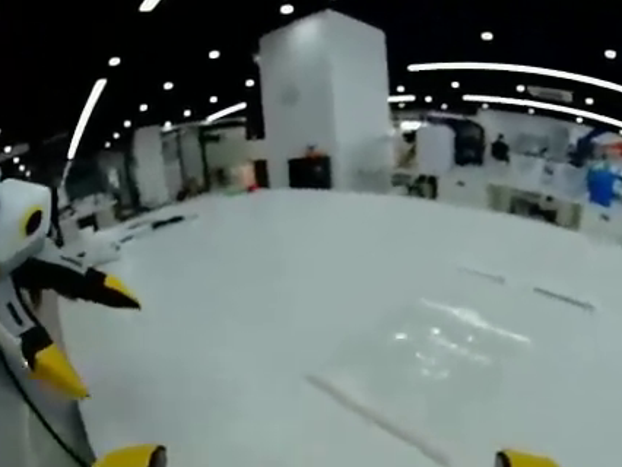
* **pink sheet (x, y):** Pink sheet not visible
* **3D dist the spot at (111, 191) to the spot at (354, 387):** 5.3 meters
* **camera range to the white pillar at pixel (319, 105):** 2.5 meters
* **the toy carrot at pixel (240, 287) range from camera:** Can't see any toy carrot
